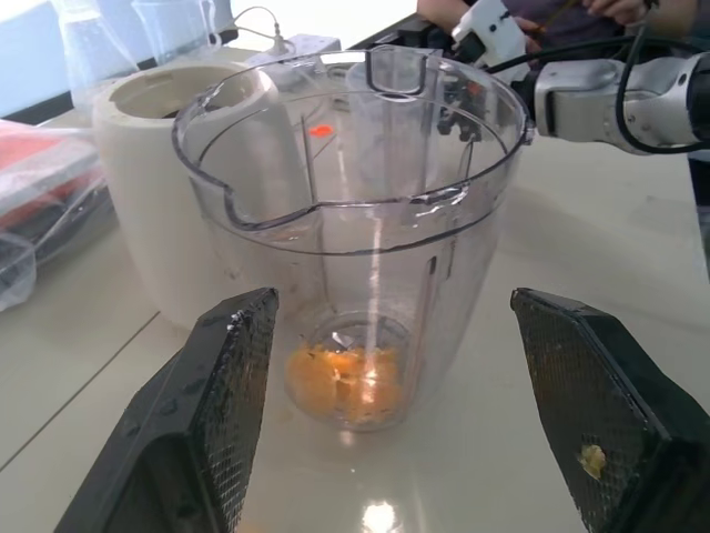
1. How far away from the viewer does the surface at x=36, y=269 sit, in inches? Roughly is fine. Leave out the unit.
13
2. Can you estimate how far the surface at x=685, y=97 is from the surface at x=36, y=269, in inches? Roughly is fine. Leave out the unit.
19
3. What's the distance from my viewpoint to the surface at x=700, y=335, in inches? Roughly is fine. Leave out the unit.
12
